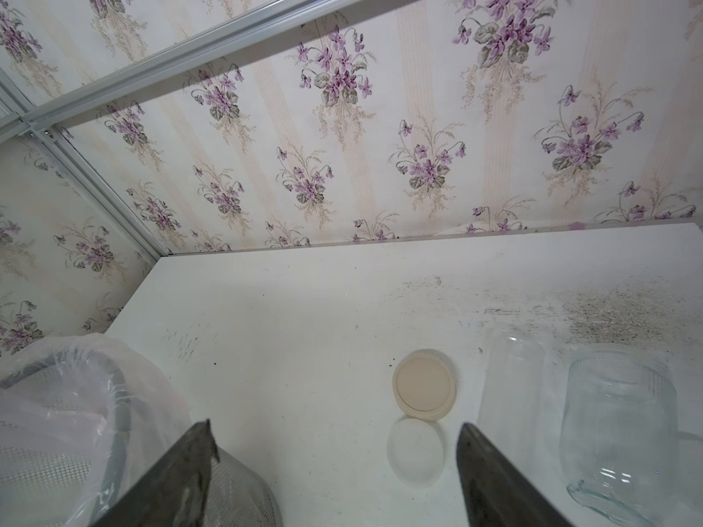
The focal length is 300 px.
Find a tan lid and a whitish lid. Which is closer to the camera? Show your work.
Tan lid: pixel (424, 385), depth ≈ 40.4 cm
Whitish lid: pixel (415, 450), depth ≈ 36.6 cm
Depths: 36.6 < 40.4
Answer: whitish lid
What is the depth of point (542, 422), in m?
0.344
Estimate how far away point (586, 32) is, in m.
0.373
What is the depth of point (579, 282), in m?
0.437
